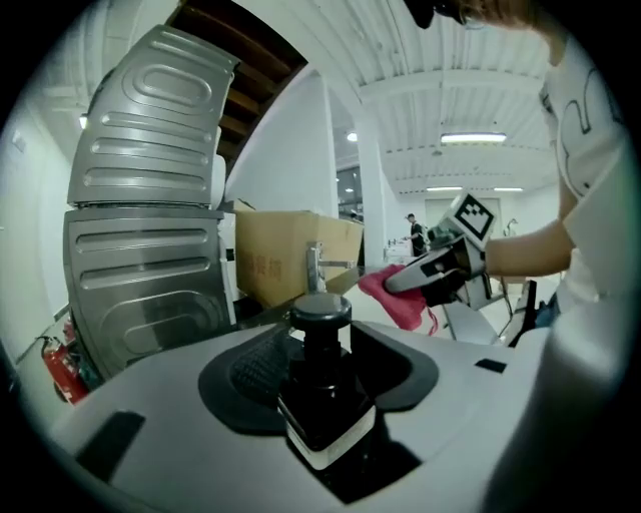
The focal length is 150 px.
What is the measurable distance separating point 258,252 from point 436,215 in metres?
5.97

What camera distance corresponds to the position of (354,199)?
13.174ft

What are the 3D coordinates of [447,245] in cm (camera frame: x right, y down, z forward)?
(18.1, -0.8, 17.4)

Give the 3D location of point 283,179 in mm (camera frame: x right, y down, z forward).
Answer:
(-315, -673, 1314)

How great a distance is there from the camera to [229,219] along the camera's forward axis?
1.05m

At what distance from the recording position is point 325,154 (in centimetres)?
107.8

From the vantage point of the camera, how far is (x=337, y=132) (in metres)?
2.53

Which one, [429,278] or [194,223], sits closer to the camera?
[429,278]

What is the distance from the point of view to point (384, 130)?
2141 millimetres

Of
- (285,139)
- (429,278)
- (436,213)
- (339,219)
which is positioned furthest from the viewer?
(436,213)

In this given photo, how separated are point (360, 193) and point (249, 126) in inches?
126.00

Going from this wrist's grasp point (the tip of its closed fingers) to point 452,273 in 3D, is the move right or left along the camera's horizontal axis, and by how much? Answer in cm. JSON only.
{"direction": "right", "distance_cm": 18.1}

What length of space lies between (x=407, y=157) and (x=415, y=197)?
2.26 m

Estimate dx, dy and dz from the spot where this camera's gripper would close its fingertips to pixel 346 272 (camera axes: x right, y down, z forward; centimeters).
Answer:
(14.4, 5.5, 68.7)

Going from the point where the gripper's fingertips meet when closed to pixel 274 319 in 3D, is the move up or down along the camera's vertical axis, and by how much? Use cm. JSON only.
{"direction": "down", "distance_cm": 9.9}

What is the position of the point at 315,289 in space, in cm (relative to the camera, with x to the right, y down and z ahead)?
(-0.6, 11.8, 47.0)

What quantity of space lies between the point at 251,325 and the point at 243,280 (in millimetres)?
570

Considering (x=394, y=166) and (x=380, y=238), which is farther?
(x=394, y=166)

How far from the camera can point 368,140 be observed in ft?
5.38

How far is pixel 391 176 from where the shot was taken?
4094 millimetres

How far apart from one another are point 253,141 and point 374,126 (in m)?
1.53

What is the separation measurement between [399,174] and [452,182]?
2007 mm

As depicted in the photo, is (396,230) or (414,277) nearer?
(414,277)

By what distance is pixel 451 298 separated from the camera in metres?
0.18

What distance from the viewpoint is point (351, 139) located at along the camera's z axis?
2705 mm

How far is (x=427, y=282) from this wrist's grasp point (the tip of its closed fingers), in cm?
15.6

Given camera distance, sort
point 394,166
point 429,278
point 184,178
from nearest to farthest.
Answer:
1. point 429,278
2. point 184,178
3. point 394,166
